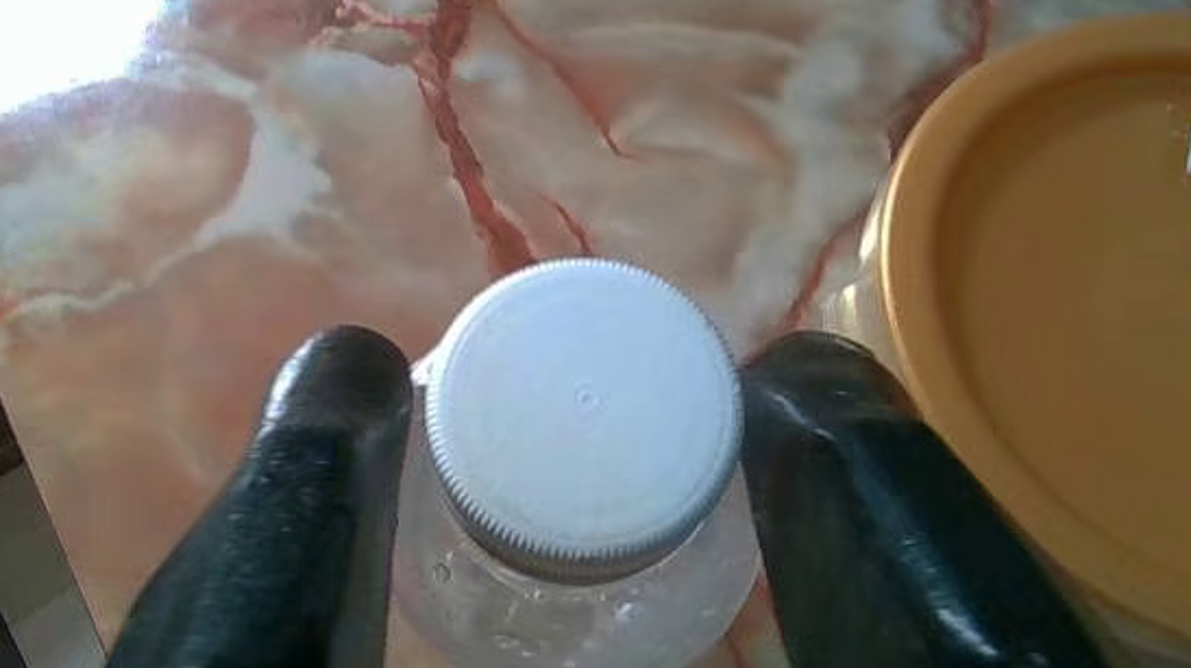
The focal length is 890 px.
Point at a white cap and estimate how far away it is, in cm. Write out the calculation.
Pixel: (584, 407)
Endpoints: (523, 270), (647, 563)
Size in the image = √((647 − 523)² + (563 − 270)²) = 318 px
Real size ≈ 3.5 cm
Depth = focal length × real size ÷ size in the image = 890 × 3.5 ÷ 318 = 9.8 cm
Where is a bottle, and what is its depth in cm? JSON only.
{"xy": [575, 555], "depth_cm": 8.7}
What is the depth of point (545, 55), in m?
0.25
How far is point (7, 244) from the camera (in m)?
0.24
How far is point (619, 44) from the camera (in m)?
0.25
